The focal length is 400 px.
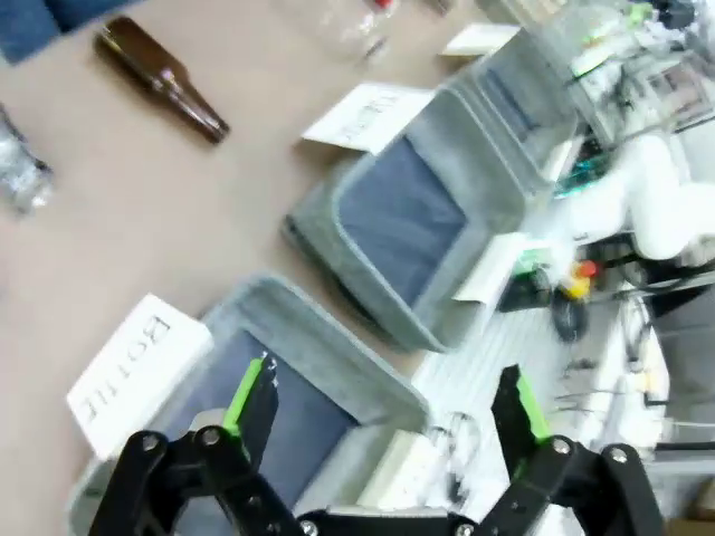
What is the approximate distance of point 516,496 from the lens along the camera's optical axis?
2.97 inches

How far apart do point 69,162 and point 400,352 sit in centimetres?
43.4

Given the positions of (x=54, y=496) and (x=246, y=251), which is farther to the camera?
(x=246, y=251)

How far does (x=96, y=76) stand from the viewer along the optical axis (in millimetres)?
349

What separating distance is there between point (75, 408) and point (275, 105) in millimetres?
408

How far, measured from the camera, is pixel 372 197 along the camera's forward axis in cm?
50.3

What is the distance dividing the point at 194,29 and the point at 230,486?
54.7cm

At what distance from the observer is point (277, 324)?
39.3cm

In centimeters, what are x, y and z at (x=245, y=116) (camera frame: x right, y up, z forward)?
(-14.5, 20.7, 44.1)

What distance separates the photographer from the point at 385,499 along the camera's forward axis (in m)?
0.309

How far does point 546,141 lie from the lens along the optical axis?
27.53 inches

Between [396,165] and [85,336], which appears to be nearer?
[85,336]

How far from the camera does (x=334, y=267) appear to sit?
399 millimetres

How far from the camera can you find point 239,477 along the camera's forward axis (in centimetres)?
8.3

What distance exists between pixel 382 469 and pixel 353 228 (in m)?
0.274

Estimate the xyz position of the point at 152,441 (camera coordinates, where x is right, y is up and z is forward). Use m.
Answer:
(-0.055, -0.040, 0.090)

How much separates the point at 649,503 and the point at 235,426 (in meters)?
0.108

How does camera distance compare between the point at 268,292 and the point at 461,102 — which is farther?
the point at 461,102

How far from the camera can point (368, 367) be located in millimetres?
359

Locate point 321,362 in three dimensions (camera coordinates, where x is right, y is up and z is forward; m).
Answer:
(-0.045, -0.074, 0.402)

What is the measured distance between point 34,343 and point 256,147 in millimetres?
321

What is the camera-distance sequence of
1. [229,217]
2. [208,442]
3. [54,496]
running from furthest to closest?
[229,217] → [54,496] → [208,442]

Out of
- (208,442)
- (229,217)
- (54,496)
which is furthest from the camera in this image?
(229,217)
